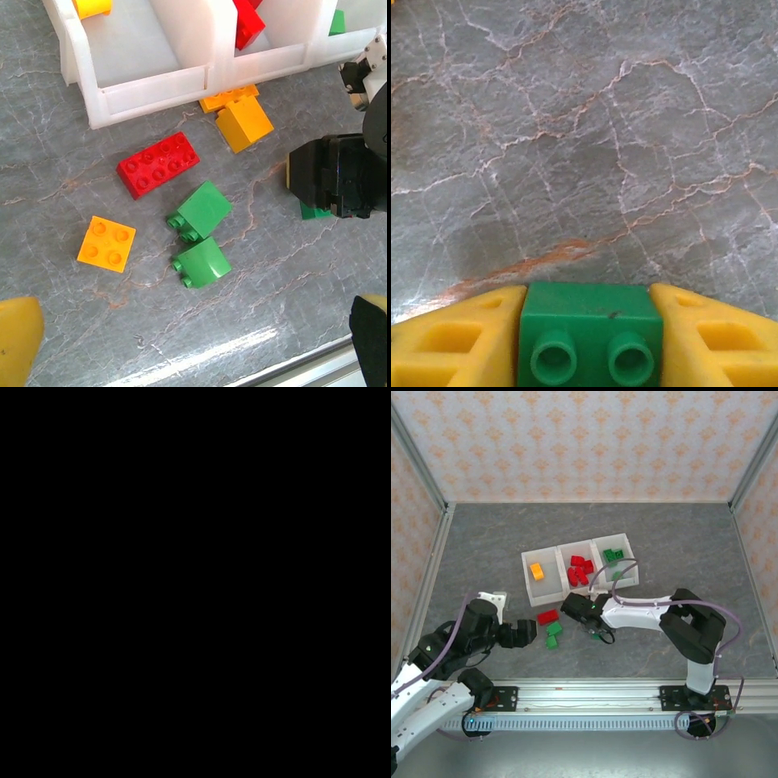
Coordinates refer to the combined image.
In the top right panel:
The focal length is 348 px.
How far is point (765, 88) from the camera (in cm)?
9.4
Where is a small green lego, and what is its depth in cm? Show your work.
Location: (589, 315)
Opposite edges: (518, 333), (661, 338)
Size in pixels = √((661 - 518)² + (338 - 333)²) = 143 px
True size ≈ 3.1 cm
Distance from the camera = focal length × true size / size in pixels = 348 × 3.1 / 143 = 7.5 cm
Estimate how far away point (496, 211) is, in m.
0.091
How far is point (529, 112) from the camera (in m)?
0.090
